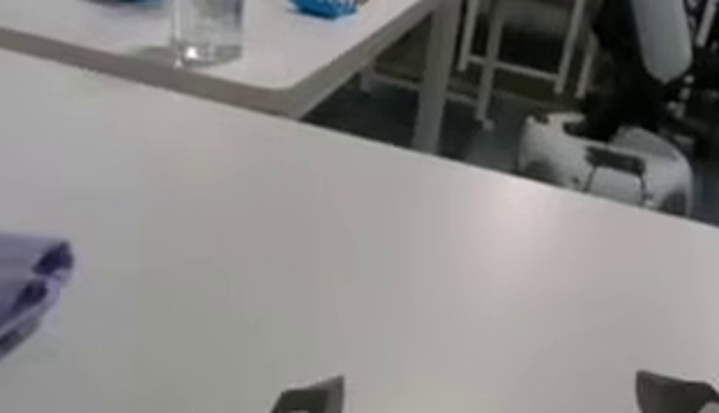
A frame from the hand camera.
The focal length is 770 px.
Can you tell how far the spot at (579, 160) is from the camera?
Approximately 2.201 meters.
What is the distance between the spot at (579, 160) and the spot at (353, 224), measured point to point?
Approximately 1.806 meters.
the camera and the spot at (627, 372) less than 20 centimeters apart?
No.
